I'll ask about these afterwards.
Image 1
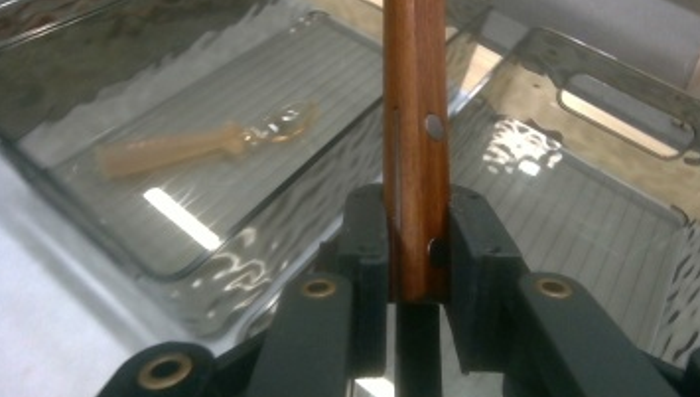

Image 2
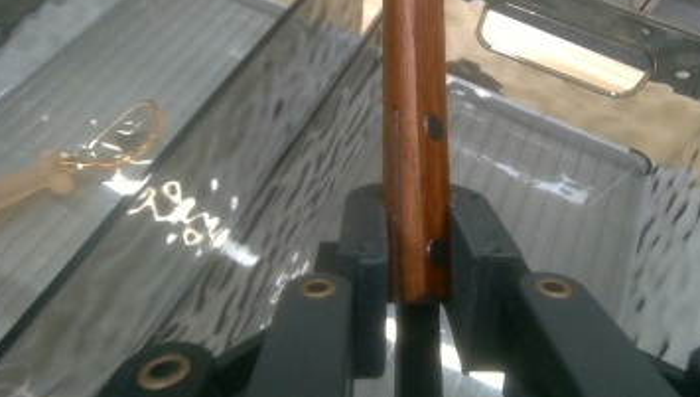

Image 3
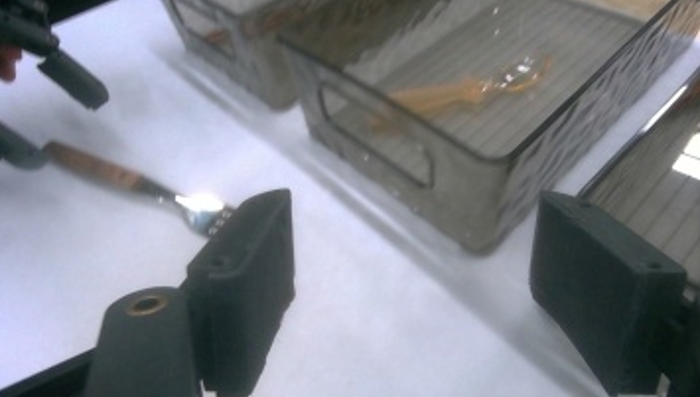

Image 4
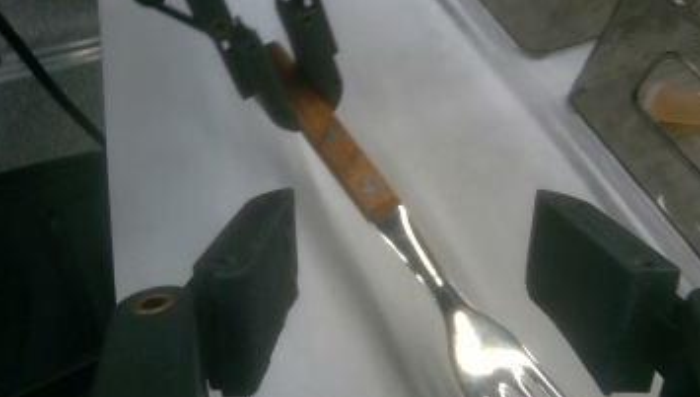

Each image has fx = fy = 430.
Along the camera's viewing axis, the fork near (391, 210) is 14.5 cm out.
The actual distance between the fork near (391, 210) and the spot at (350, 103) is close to 10.5 cm.
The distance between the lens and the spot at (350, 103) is 23.3 cm.
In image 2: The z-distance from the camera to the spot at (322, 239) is 20.3 cm.
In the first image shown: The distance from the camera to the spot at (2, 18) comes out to 22.6 cm.
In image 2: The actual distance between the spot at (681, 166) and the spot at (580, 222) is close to 5.1 cm.
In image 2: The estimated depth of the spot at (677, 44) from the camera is 17.2 cm.
